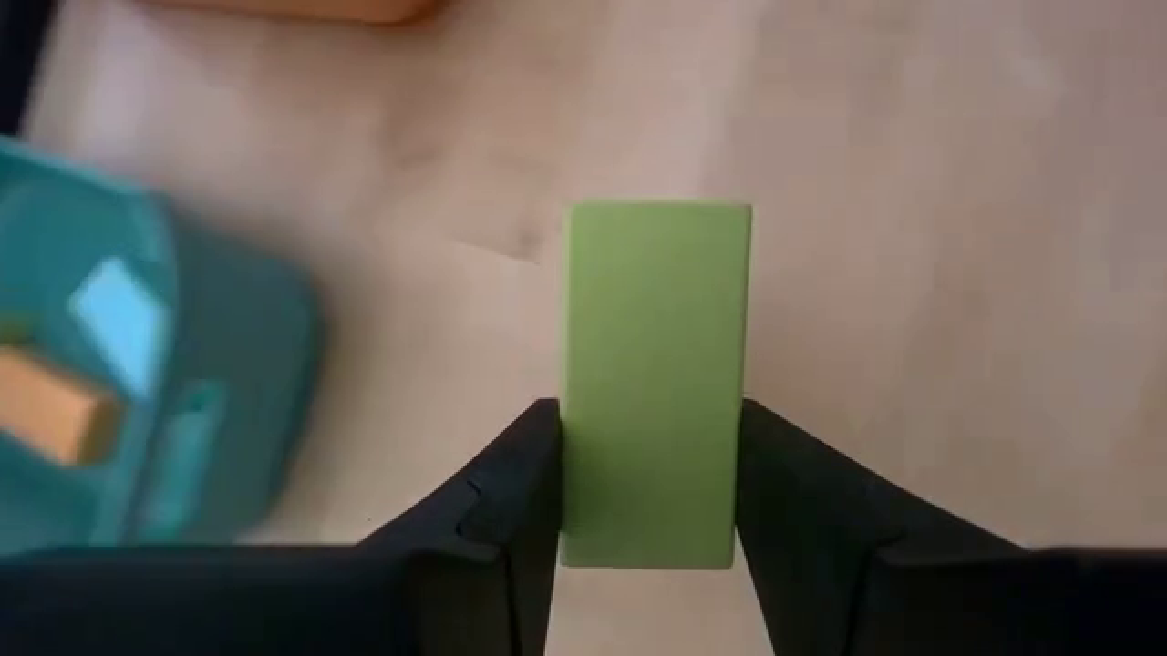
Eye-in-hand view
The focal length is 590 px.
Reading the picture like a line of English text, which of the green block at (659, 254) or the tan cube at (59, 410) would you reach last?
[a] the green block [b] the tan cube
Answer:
[a] the green block
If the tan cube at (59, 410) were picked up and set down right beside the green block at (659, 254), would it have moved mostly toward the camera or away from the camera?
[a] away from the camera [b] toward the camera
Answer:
[b] toward the camera
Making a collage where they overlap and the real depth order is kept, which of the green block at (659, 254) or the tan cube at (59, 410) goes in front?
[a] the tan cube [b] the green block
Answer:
[b] the green block
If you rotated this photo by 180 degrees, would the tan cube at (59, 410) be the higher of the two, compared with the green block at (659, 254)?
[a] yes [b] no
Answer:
[a] yes
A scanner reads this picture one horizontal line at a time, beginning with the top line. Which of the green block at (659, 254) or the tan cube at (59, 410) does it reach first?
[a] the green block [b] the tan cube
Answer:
[a] the green block
